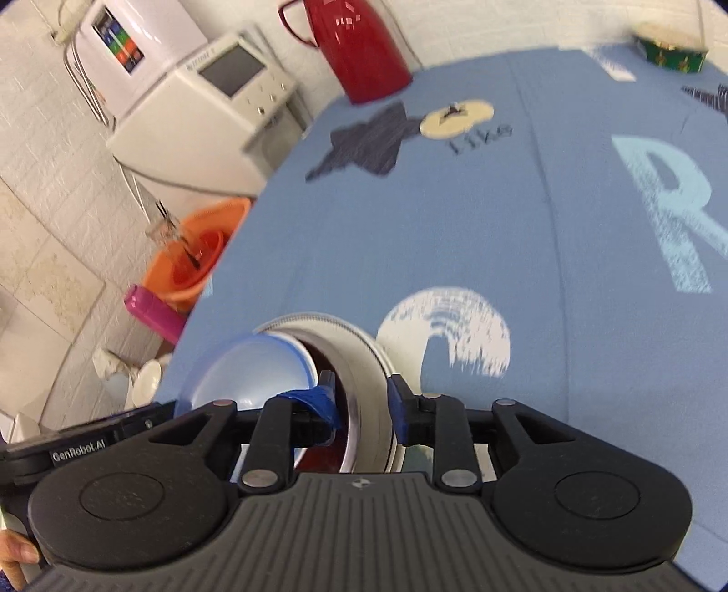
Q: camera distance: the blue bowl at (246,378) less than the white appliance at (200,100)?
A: Yes.
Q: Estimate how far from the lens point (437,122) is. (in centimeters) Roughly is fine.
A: ~42 centimeters.
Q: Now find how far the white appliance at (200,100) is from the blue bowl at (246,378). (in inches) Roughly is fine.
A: ~23 inches.
